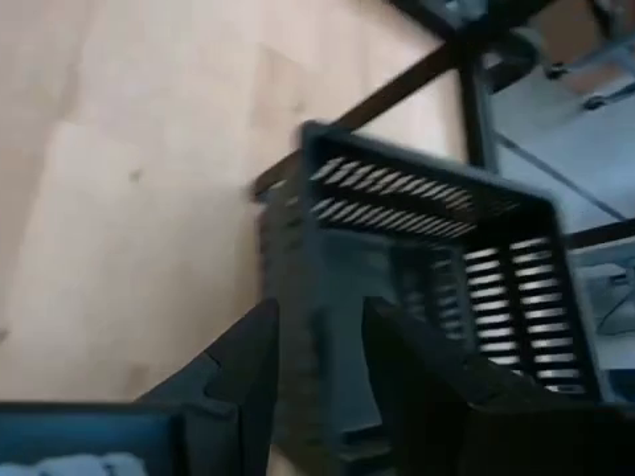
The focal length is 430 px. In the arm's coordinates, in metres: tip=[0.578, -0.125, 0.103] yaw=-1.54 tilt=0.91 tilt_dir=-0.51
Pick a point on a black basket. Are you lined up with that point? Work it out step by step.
Black basket: pixel (398, 226)
Where the gripper would land if lowered straight down: (181, 353)
Offset right in the image ~ 0.115 m
Offset up in the image ~ 0.077 m
Image right, in the arm's axes = (cos(yaw), sin(yaw)) = (cos(-1.54), sin(-1.54)) = (0.031, -1.000)
Image up, in the arm's axes = (-sin(yaw), cos(yaw)) = (1.000, 0.031)
Move = offset right * image right + offset up * image up = 0.115 * (0.031, -1.000) + 0.077 * (1.000, 0.031) = (0.081, -0.113) m
Goal = tip + move = (0.578, -0.125) + (0.081, -0.113) = (0.659, -0.238) m
Distance to move = sqrt(0.081**2 + (-0.113)**2) = 0.139 m
Lined up (within 0.02 m)? 0.139 >= 0.02, so no
